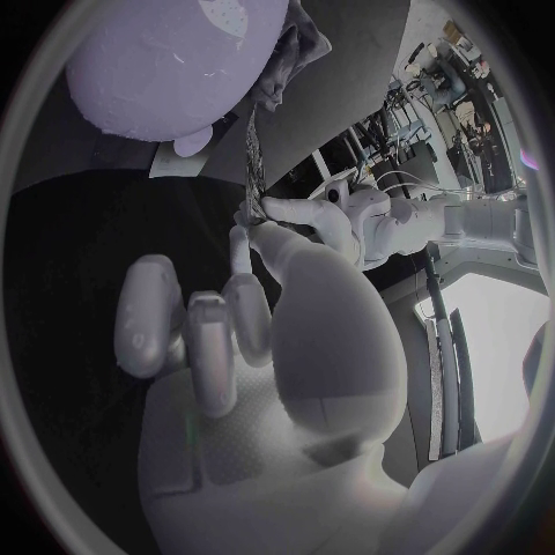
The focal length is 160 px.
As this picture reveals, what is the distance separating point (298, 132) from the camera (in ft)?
1.277

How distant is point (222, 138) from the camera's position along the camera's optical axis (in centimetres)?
27.9

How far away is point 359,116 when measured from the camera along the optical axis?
0.399 m

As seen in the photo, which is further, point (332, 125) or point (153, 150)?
point (332, 125)

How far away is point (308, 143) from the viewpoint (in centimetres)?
46.8

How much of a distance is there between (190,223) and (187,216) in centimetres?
3.3

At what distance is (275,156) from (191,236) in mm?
474

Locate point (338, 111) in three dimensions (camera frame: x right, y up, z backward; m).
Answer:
(0.198, 0.409, -0.351)

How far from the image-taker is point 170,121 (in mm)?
69

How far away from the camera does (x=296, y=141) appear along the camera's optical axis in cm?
42.8

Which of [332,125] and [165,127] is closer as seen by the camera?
[165,127]

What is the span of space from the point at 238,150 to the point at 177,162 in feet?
0.531

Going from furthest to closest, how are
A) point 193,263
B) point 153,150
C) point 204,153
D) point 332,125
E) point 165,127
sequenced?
point 193,263 → point 332,125 → point 204,153 → point 153,150 → point 165,127

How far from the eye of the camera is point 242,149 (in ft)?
1.146

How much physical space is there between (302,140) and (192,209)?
23.16 inches

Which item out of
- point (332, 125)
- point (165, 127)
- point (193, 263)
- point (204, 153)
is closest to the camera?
point (165, 127)

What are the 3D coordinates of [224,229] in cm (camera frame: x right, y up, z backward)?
(-29.1, 22.8, -88.2)

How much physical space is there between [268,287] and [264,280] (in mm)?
59

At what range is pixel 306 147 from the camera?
48.7 centimetres

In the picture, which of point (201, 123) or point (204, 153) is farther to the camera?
point (204, 153)

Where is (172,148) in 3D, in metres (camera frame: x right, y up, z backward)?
(-0.188, 0.192, -0.215)

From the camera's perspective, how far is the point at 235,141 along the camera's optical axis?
1.017 feet

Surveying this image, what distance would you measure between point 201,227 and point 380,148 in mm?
933
